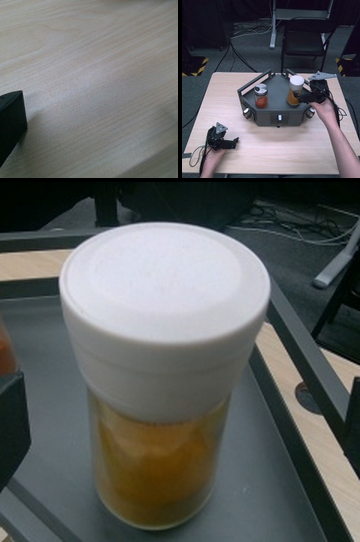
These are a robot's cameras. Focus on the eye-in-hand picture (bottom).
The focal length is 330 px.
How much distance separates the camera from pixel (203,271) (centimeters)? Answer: about 10.8 cm
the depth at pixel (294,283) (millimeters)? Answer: about 2080 mm
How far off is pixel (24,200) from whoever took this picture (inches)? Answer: about 42.7 in
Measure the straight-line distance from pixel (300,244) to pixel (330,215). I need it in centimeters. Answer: about 48.1 cm
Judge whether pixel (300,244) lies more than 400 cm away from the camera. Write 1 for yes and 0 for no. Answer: 0
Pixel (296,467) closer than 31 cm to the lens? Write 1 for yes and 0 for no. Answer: 1
